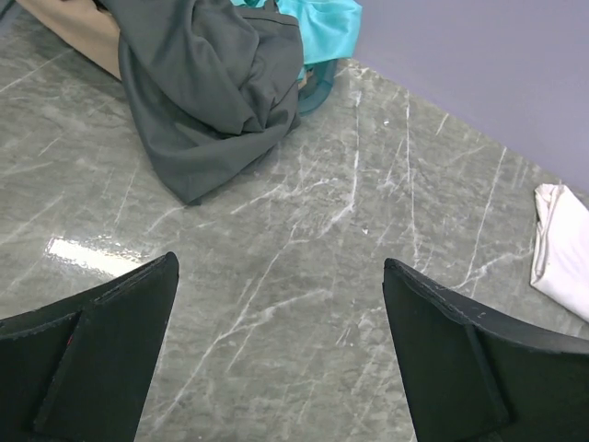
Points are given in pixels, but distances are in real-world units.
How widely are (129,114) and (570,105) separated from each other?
0.675 metres

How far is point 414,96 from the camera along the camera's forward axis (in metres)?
0.638

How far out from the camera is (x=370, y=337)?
48.1 centimetres

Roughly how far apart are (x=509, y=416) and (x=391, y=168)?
0.535m

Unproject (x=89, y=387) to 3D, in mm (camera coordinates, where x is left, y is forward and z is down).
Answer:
(50, 87, 40)

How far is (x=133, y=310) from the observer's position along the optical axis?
11.0cm

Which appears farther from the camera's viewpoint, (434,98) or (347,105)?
(434,98)

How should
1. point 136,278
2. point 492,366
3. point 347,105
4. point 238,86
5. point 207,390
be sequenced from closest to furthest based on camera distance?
point 492,366
point 136,278
point 238,86
point 207,390
point 347,105

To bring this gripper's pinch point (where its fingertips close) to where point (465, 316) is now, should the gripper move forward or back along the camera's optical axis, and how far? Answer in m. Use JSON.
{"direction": "back", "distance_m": 0.062}

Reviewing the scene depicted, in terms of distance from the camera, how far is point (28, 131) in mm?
386

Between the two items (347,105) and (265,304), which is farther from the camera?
(347,105)

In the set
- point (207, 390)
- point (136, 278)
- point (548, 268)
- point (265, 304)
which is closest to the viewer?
point (136, 278)

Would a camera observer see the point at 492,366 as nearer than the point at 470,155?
Yes

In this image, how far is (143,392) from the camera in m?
0.119

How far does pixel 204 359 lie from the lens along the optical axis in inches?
15.58

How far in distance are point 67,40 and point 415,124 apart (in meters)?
0.511

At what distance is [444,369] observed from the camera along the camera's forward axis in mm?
90

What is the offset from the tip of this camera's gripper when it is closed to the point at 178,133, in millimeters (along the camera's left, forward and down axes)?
(118, 237, -114)

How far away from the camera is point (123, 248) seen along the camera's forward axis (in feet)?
1.291

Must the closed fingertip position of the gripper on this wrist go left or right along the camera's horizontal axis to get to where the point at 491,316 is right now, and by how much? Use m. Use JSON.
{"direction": "right", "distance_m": 0.055}

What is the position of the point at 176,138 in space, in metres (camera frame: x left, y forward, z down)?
(0.125, 0.385, -0.091)

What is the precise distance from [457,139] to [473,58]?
14.4 centimetres

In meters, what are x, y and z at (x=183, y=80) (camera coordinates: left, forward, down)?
(0.107, 0.351, -0.140)

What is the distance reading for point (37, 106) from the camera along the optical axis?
39.6 cm

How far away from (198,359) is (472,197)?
51.8 cm

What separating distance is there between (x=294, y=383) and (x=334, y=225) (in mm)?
211

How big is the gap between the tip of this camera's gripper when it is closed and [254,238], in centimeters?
30.8
